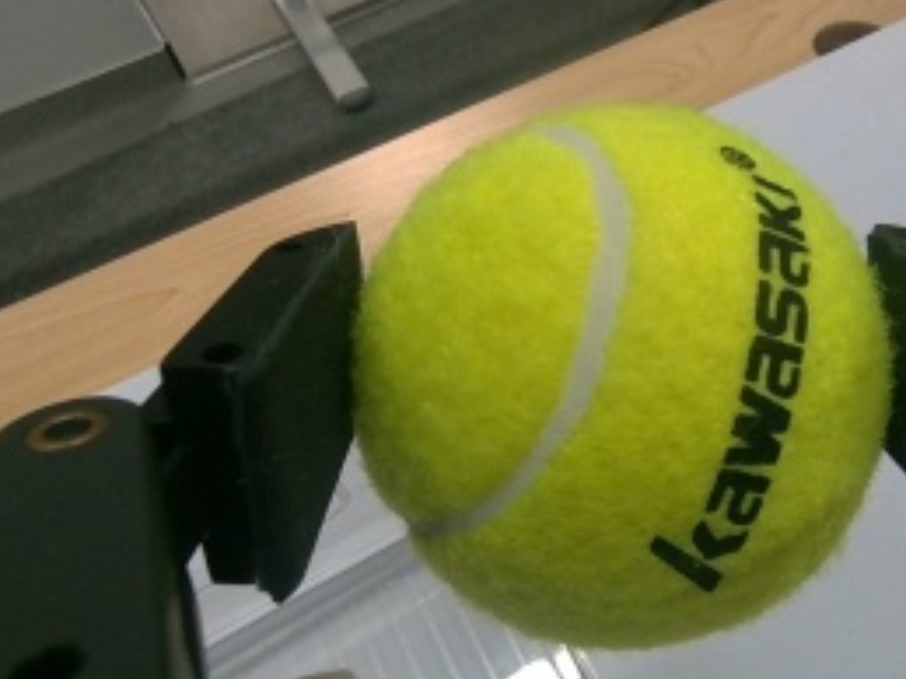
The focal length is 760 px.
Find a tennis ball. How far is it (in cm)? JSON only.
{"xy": [620, 369], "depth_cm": 8.1}
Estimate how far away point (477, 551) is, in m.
0.091
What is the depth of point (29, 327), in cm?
37.7
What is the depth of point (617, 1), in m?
1.728
